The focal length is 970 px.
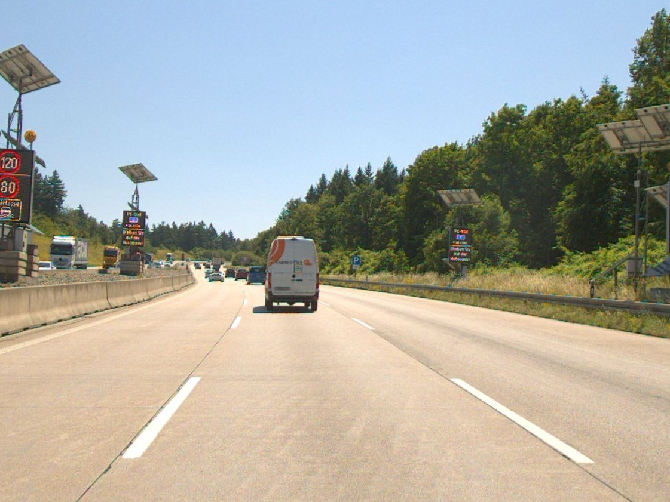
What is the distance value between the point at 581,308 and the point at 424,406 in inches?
836

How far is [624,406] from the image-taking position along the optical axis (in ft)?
37.1

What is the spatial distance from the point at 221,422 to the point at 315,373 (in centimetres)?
481

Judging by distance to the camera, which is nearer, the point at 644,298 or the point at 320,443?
the point at 320,443

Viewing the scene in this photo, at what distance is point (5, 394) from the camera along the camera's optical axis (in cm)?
1186

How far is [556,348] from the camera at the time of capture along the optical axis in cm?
1971

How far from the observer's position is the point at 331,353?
59.2 feet

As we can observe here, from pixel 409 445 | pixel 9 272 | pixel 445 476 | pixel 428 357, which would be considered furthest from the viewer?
pixel 9 272

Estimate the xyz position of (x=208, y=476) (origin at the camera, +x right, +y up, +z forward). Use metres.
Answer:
(-0.95, -1.60, 7.16)

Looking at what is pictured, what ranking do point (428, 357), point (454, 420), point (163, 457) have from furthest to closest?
point (428, 357) → point (454, 420) → point (163, 457)

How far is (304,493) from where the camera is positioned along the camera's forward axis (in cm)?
669

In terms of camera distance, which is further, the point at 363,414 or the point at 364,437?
the point at 363,414

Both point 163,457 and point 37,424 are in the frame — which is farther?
point 37,424

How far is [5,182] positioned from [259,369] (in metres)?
15.7

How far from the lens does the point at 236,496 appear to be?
6.56m

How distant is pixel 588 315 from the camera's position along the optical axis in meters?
30.0

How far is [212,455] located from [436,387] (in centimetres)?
553

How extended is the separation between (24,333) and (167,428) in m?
14.7

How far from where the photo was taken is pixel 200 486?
6836 millimetres

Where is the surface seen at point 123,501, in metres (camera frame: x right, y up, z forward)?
(-1.42, -1.61, 6.42)

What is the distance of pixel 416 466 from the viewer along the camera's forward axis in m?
7.66

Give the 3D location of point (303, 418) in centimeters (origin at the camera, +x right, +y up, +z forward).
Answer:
(-33, -168, 1011)

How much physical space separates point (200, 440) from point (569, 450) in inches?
128
